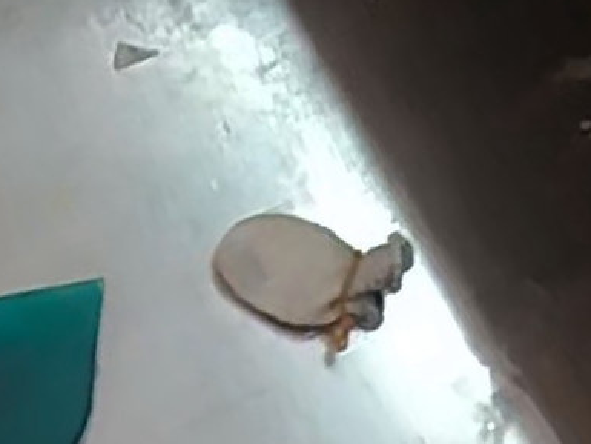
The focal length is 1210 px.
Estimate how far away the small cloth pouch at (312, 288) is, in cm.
36.2
